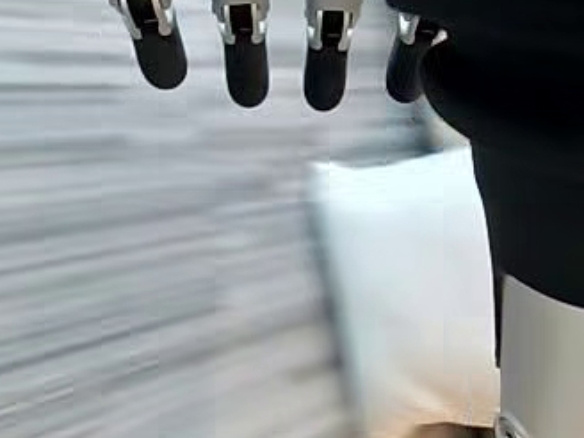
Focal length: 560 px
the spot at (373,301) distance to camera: 76.1cm.
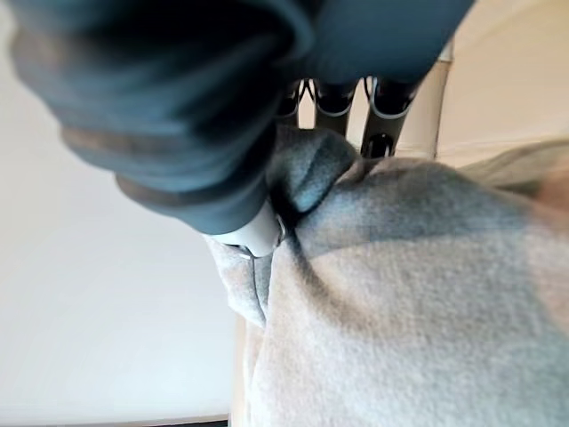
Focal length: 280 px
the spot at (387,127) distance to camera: 12.4cm.
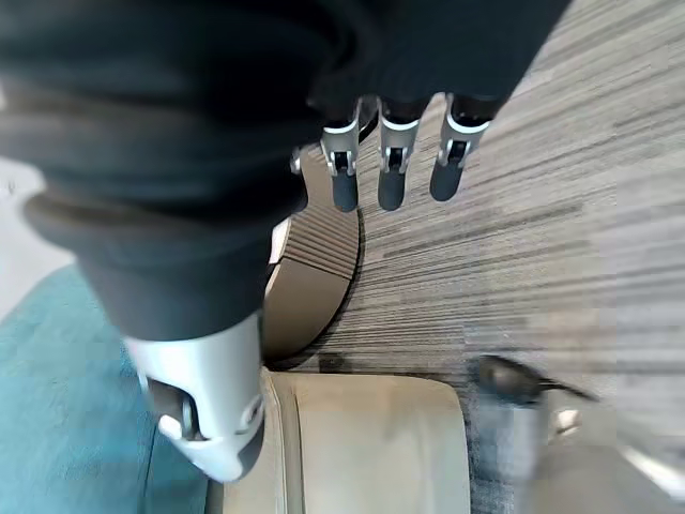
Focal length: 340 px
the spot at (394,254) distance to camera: 79.2cm.
